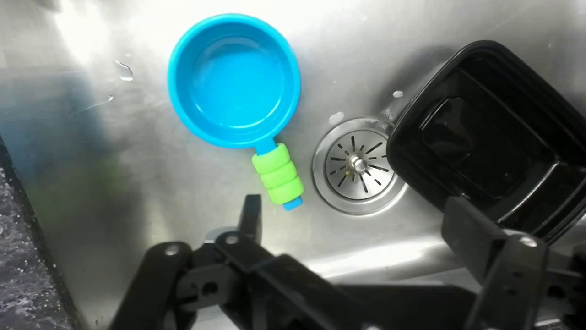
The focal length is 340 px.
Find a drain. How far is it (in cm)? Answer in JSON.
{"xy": [359, 184], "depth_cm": 38.0}
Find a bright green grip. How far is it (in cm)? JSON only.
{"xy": [273, 164], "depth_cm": 32.4}
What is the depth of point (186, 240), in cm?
38.2
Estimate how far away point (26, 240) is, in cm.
22.6
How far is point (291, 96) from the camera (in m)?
0.31
